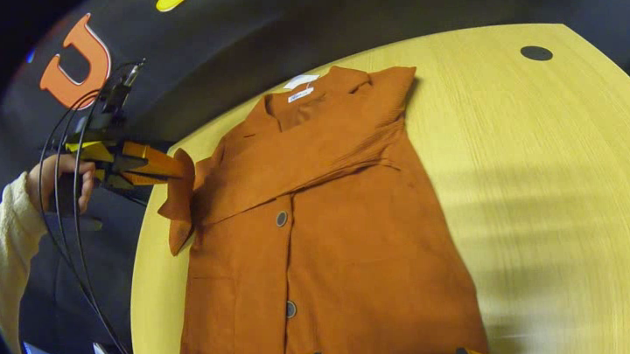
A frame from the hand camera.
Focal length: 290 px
viewer distance to the spot at x=454, y=98 ... 13.9 inches
real distance the spot at x=297, y=243 to the spot at x=524, y=229 ... 10.2 inches
closest between the spot at x=297, y=243 and the spot at x=330, y=109 ... The spot at x=297, y=243
distance from camera to the spot at x=559, y=319 ... 5.7 inches
